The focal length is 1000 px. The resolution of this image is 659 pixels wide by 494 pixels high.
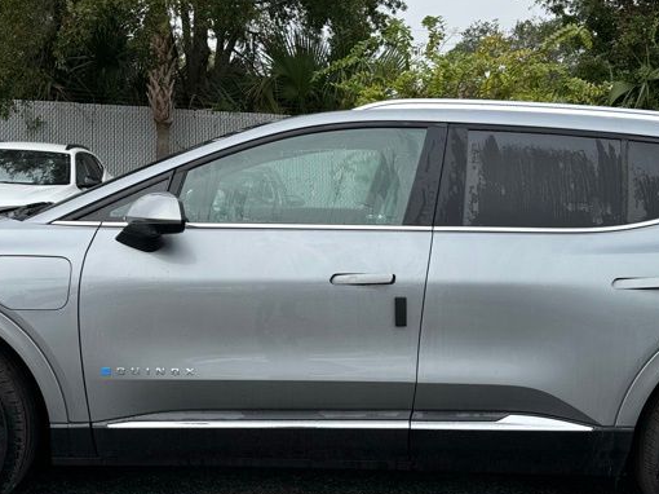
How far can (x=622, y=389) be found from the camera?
372 centimetres

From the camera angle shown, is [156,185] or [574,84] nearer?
[156,185]

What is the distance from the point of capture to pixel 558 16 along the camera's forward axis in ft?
73.3

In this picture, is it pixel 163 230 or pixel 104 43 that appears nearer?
pixel 163 230

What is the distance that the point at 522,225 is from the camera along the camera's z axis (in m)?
3.80

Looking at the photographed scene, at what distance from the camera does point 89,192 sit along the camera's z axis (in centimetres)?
390

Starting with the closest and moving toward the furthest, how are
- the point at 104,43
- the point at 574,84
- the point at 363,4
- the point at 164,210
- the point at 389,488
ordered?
1. the point at 164,210
2. the point at 389,488
3. the point at 574,84
4. the point at 363,4
5. the point at 104,43

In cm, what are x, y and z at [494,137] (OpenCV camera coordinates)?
(64, -42, 389)

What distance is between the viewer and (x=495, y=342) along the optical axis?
3692mm

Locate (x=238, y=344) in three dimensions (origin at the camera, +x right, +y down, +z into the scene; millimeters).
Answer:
(-336, 361, 3669)

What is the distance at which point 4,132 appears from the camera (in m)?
19.6

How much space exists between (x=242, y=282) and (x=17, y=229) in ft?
2.97

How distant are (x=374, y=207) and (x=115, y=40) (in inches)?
661

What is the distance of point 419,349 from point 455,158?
29.9 inches

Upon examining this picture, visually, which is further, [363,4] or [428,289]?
[363,4]

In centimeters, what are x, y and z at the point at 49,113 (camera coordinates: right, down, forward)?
(-550, -262, 1969)

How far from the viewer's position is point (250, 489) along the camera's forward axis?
4.34m

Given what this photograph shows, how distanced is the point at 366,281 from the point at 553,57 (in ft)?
63.4

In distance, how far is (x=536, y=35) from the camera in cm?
2151

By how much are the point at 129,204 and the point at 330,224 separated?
767 millimetres

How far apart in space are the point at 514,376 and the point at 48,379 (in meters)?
1.74

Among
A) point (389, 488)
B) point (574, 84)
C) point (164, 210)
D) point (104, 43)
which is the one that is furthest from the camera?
point (104, 43)

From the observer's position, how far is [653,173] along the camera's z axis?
153 inches
